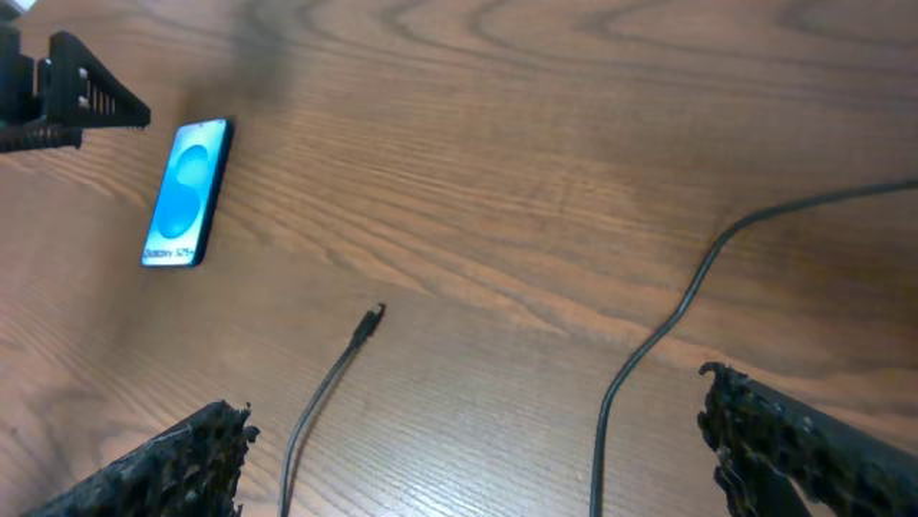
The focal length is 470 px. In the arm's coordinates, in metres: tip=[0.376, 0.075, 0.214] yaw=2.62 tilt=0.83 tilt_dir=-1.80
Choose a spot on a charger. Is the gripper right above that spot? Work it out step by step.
Charger: at (367, 323)
Where the gripper would land: (562, 430)
Error right in the picture ≈ -0.138 m
Error up in the picture ≈ 0.075 m
Picture right, in the arm's axes = (cos(yaw), sin(yaw)) = (cos(2.62), sin(2.62)) = (-0.867, 0.498)
Picture up, in the arm's axes = (-sin(yaw), cos(yaw)) = (-0.498, -0.867)
Move = error right × picture right + error up × picture up = -0.138 × (-0.867, 0.498) + 0.075 × (-0.498, -0.867) = (0.082, -0.134) m
Target = tip + move = (0.376, 0.075) + (0.082, -0.134) = (0.458, -0.059) m
Distance to move = √(0.082² + (-0.134)²) = 0.157 m
Lined up (within 0.02 m)? 0.157 ≥ 0.02, so no
